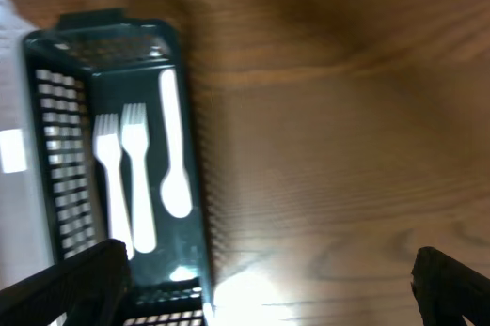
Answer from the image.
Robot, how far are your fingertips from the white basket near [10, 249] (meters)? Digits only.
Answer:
0.375
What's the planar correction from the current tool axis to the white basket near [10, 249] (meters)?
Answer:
0.284 left and 0.161 down
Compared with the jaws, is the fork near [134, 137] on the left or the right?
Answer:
left
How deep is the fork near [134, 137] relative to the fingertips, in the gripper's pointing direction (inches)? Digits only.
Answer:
8.9
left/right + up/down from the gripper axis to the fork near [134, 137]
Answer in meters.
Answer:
0.143 left and 0.045 down
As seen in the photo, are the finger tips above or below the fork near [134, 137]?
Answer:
below
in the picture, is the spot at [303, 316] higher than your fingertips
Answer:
no
